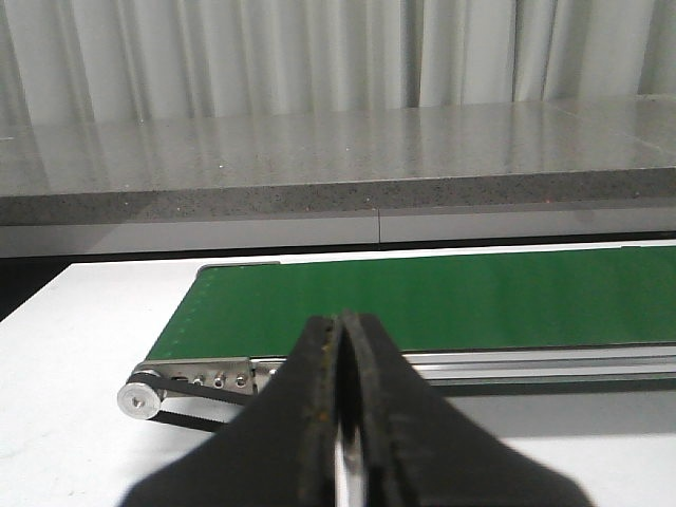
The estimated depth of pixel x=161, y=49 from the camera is 115 centimeters.
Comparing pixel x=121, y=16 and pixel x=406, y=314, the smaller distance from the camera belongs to pixel x=406, y=314.
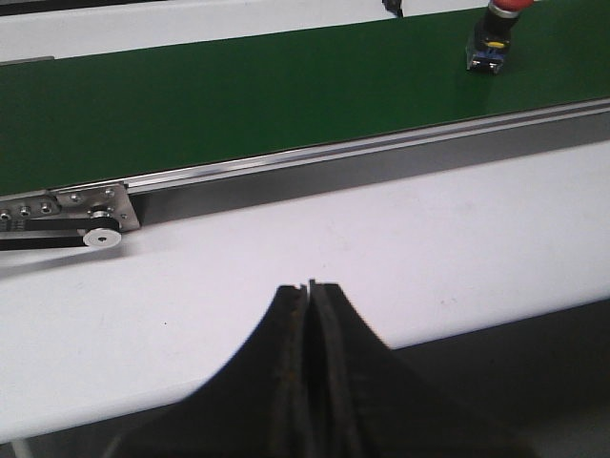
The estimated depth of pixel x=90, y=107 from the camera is 40 centimeters.
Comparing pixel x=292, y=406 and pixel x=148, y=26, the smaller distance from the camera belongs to pixel x=292, y=406.
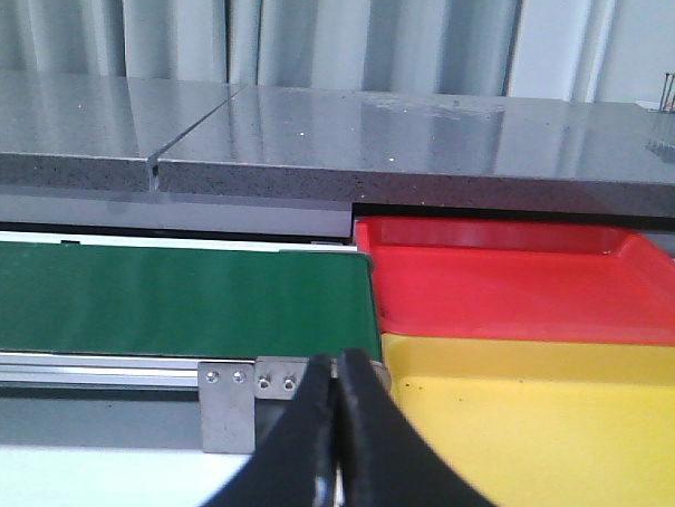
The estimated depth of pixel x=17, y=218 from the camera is 65 centimeters.
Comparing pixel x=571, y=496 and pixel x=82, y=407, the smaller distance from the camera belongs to pixel x=571, y=496.
